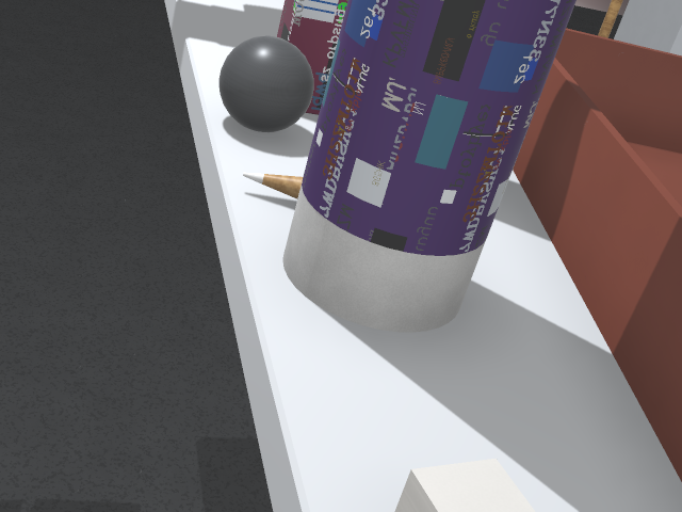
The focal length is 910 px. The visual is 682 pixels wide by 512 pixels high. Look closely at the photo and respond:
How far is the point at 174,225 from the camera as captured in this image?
196.9cm

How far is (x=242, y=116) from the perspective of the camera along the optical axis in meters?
0.53

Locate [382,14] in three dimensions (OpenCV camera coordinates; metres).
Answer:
(0.015, -0.091, 0.345)

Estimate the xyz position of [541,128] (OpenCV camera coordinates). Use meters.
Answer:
(0.125, -0.079, 0.569)

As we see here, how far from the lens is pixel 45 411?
1387 mm

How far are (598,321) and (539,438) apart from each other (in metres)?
0.11

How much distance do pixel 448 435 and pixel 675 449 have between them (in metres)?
0.10

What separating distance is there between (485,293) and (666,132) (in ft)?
1.11

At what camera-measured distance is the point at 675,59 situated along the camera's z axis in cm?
68.2

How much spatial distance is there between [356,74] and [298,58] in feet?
0.58

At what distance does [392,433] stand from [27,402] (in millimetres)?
1176

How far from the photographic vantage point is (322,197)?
1.271 ft

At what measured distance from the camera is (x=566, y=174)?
520 mm

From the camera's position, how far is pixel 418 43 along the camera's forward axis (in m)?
0.34

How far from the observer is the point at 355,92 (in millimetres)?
362

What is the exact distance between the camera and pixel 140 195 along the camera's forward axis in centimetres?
204.5

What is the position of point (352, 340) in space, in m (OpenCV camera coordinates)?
(0.005, 0.036, 0.386)

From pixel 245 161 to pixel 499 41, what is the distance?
211 millimetres
